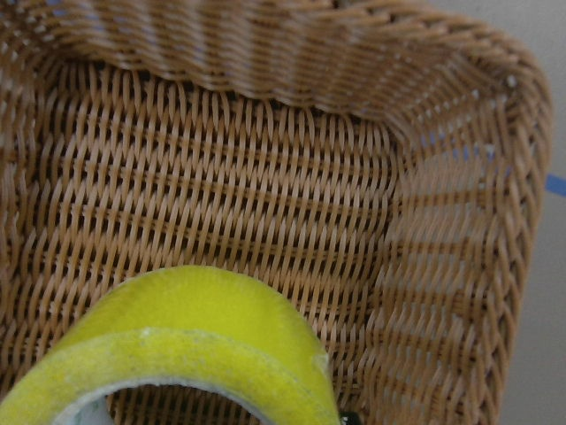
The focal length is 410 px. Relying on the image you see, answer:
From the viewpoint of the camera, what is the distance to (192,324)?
0.112 metres

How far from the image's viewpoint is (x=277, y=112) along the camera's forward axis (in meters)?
0.203

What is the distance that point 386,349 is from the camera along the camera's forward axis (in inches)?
7.78

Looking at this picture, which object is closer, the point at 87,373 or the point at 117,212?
the point at 87,373

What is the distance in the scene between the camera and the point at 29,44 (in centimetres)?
17.1

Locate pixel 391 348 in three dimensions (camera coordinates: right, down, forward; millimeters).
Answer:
(52, 64, 196)

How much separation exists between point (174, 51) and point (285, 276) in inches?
4.51

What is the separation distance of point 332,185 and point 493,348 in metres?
0.099

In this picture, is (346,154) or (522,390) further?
(522,390)

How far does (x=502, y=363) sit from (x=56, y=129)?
21.5 cm

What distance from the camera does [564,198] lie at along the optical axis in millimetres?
243

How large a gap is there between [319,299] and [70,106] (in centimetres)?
15.0

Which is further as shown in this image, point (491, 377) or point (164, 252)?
point (164, 252)

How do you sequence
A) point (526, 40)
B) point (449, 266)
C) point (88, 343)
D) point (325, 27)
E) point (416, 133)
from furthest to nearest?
1. point (526, 40)
2. point (416, 133)
3. point (449, 266)
4. point (325, 27)
5. point (88, 343)

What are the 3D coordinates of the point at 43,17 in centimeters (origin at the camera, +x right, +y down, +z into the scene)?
(-9.6, -7.9, 16.4)

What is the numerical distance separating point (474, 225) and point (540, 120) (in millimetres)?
48

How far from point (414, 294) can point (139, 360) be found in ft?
0.425

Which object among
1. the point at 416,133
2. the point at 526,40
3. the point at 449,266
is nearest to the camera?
the point at 449,266

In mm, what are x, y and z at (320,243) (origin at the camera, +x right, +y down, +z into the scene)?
(19, 14, 204)

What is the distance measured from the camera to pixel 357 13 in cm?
15.4

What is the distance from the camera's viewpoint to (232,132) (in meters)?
0.199

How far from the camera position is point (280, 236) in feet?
0.658

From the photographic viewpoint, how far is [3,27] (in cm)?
16.0
